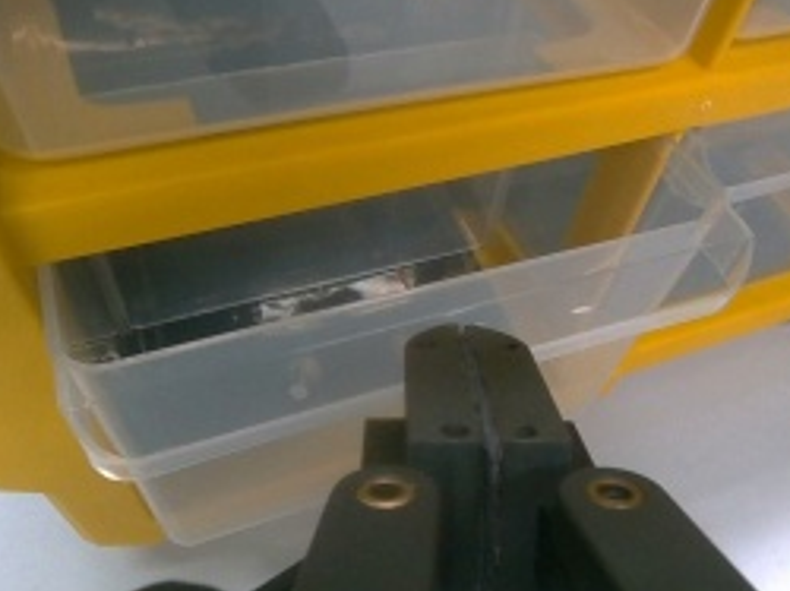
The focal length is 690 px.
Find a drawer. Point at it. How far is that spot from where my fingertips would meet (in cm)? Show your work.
Where the fingertips would meet: at (453, 386), depth ~ 11.4 cm
Drawer: at (206, 358), depth ~ 8.5 cm
Ahead = object depth - fingertip depth = 8.5 - 11.4 = -2.9 cm
Right of the fingertips ~ -3.3 cm
Down from the fingertips ~ -0.5 cm
Total distance = sqrt(ahead**2 + right**2 + down**2) = sqrt((-2.9)**2 + (-3.3)**2 + (-0.5)**2) = 4.4 cm
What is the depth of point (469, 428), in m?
0.082
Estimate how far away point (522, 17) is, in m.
0.103
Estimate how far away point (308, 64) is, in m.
0.097
